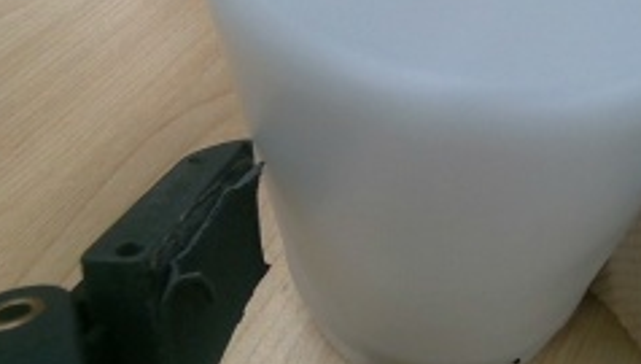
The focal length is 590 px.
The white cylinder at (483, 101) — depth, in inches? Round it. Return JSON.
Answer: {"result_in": 3}
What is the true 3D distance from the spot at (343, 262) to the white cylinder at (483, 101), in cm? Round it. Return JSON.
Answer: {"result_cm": 5}
